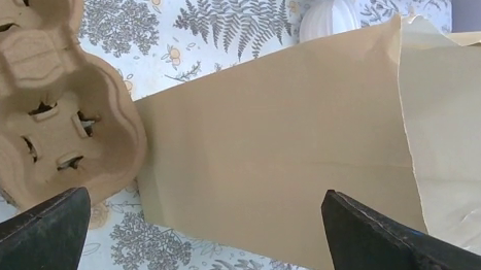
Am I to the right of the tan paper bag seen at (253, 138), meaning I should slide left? no
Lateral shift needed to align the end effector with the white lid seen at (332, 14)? right: 13.3 cm
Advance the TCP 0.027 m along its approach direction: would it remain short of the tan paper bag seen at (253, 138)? yes
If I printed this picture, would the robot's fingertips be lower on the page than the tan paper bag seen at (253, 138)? yes
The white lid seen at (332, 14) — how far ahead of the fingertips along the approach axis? 31.8 cm
